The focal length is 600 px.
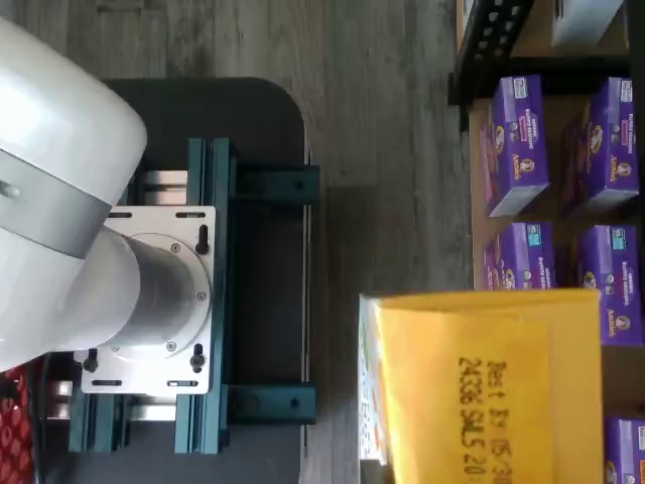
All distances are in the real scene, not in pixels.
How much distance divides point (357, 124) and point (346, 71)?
0.099m

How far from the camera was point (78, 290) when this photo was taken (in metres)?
0.379

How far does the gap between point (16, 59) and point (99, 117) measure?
0.154 ft

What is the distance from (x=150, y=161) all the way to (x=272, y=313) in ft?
0.737

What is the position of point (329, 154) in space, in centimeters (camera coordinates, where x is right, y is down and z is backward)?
(-0.4, -16.8, -104.0)

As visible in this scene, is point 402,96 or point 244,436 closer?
point 244,436

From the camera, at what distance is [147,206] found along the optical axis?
62.7 cm

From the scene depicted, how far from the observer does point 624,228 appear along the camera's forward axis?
27.85 inches

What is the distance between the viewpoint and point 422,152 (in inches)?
40.52

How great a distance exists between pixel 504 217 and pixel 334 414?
0.408 m

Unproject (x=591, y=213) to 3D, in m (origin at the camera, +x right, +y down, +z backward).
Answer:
(0.365, -0.056, -0.860)

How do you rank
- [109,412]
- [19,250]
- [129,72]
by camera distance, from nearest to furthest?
[19,250] < [109,412] < [129,72]

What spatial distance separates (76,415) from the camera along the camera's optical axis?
0.622 metres

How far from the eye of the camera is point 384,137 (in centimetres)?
103.8

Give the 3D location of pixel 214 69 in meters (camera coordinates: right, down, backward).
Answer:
(-0.207, -0.325, -1.081)

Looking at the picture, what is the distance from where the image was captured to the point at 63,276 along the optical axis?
0.346 m

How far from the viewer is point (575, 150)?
0.846m

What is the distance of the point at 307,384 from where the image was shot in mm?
638

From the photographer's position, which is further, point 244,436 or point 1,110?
point 244,436

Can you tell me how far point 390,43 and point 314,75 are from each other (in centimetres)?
14.2

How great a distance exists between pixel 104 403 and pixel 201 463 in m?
0.121

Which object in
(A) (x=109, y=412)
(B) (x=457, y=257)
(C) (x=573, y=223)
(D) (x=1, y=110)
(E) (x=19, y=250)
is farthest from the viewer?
(B) (x=457, y=257)

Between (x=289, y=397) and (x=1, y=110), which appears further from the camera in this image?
(x=289, y=397)
